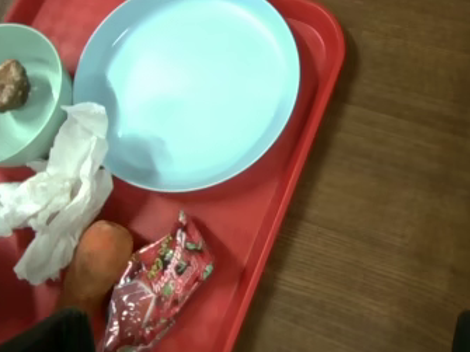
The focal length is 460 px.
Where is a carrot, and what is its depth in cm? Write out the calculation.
Pixel: (103, 251)
Edge pixels: (73, 260), (117, 278)
Apparent size = √((117 − 73)² + (278 − 260)²) = 48 px
Physical size ≈ 3.3 cm
Depth = focal length × physical size / apparent size = 460 × 3.3 / 48 = 31.6 cm
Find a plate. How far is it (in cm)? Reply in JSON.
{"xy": [187, 69], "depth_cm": 38.3}
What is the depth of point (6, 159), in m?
0.34
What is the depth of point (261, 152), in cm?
33.6
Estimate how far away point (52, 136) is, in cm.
34.9
